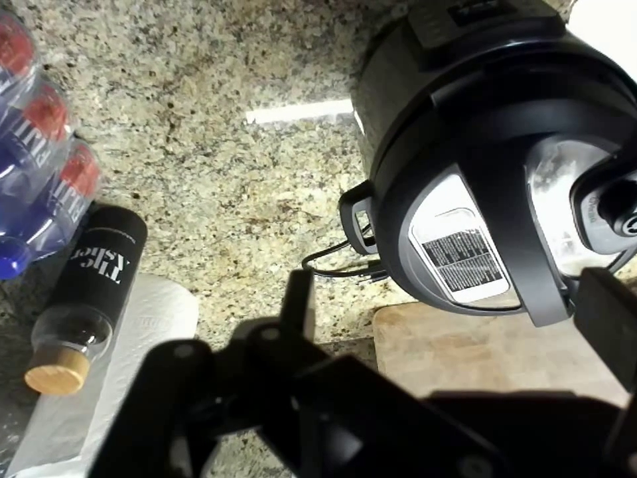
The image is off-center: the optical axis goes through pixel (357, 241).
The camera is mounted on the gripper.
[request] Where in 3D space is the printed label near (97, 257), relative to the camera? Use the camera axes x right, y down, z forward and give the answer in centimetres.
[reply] (-28.1, 1.9, 52.6)
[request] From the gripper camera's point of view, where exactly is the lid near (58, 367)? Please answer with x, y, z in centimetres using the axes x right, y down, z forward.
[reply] (-26.8, 11.3, 43.6)
